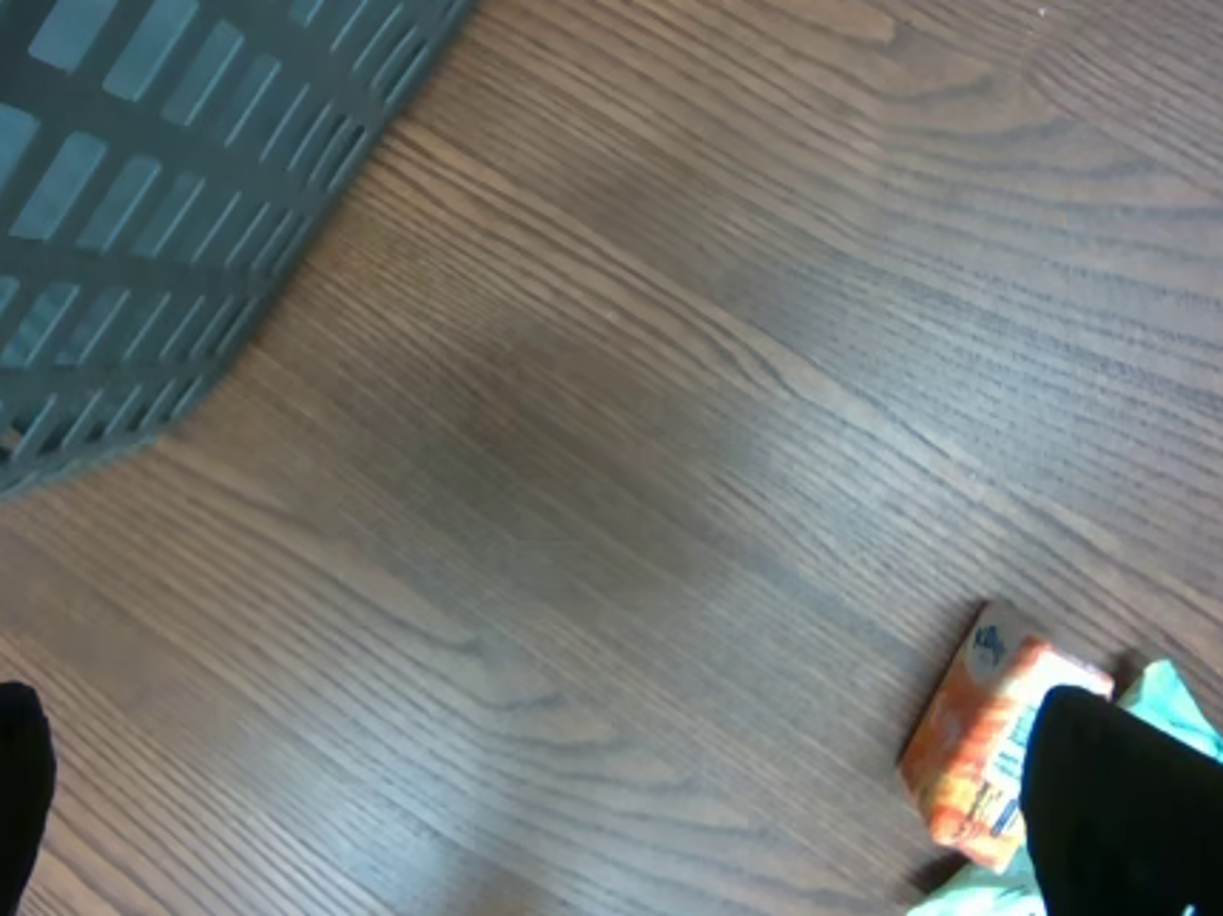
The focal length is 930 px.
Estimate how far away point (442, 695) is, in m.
0.38
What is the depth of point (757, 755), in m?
0.36
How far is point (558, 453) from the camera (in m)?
0.37
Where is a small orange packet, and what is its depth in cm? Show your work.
Position in the image: (965, 752)
Endpoints: (936, 841), (1050, 644)
Apparent span = √((1050 − 936)² + (841 − 644)²) = 228 px
True span ≈ 7.4 cm
Distance = focal length × true span / apparent span = 930 × 7.4 / 228 = 30.2 cm
